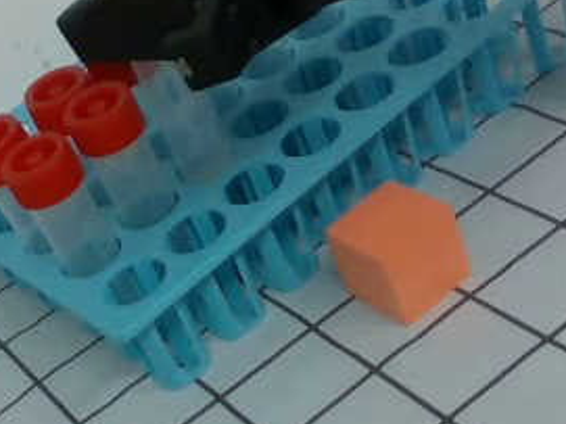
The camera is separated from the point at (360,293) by 51 centimetres.
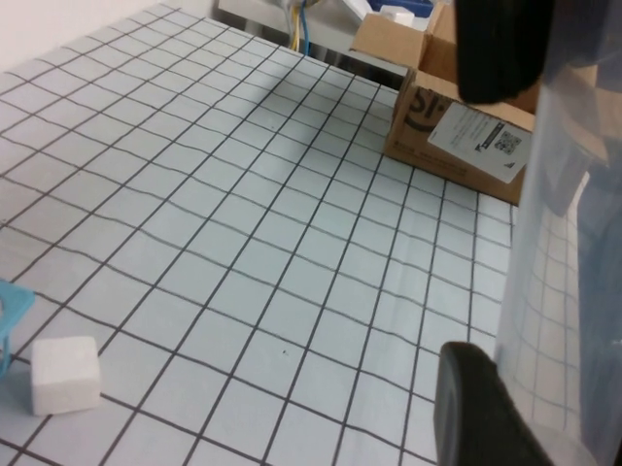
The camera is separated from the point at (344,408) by 40 centimetres.
